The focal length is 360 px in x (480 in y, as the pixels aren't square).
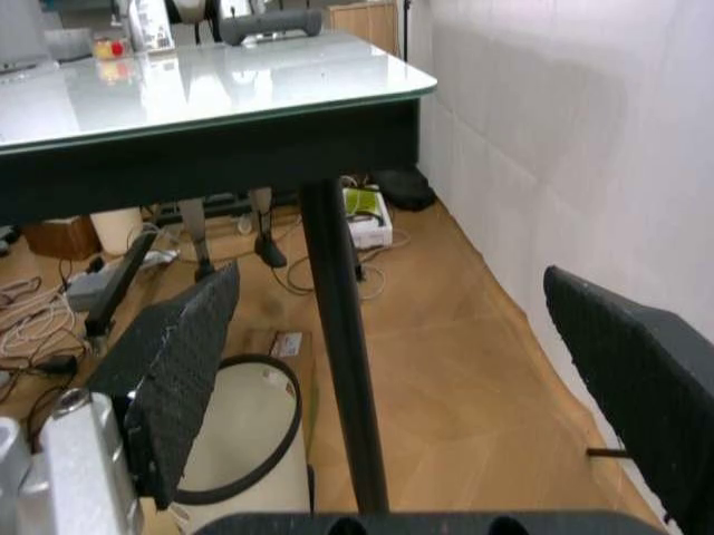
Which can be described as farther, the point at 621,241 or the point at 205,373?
the point at 621,241

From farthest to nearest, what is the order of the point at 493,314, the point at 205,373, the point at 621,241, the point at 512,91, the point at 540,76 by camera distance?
the point at 493,314 > the point at 512,91 > the point at 540,76 > the point at 621,241 > the point at 205,373

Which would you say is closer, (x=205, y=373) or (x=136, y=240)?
(x=205, y=373)

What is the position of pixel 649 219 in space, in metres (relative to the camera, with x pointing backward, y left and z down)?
(-0.690, -0.568, -0.072)

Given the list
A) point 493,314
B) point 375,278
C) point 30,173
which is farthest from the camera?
point 375,278

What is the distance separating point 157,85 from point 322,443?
81.4 cm

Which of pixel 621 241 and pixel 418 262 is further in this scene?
pixel 418 262

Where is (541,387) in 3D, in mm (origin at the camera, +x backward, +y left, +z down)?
(-1084, -563, 268)

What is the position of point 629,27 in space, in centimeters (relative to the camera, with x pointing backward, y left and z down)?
(-68.2, -52.2, -34.4)

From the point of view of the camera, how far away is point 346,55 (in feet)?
1.444

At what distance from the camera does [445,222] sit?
187.7cm

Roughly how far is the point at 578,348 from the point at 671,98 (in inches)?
29.09

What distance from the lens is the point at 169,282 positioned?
1706 mm

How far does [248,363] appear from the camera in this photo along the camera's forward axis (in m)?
0.635

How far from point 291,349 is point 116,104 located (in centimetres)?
73.0

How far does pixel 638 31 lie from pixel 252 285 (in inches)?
57.00

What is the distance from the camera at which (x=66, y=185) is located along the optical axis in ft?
0.840

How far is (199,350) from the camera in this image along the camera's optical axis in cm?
9.6

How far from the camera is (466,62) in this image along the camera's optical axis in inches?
54.76

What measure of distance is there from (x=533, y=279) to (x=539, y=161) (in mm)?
275

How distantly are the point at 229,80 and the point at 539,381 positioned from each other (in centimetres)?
108.1

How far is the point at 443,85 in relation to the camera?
65.18 inches

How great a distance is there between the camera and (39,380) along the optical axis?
1.280 metres
